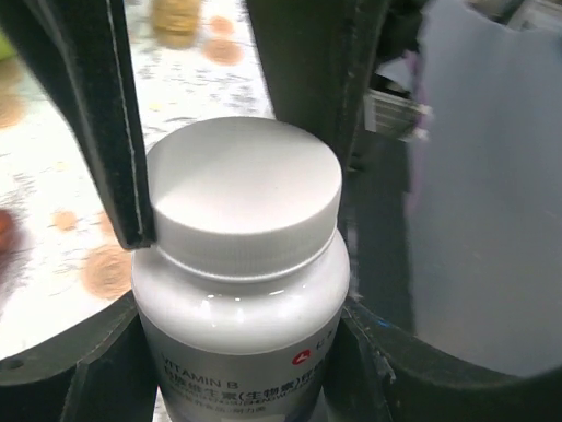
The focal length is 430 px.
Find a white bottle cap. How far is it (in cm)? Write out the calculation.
Position in the image: (245, 189)
Edges: (151, 199), (339, 199)
Apparent span = 339 − 151 = 188 px
True span ≈ 3.4 cm
Depth = focal length × true span ÷ apparent span = 430 × 3.4 ÷ 188 = 7.8 cm
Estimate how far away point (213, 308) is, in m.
0.08
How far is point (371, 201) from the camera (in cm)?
39.3
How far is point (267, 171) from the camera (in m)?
0.08
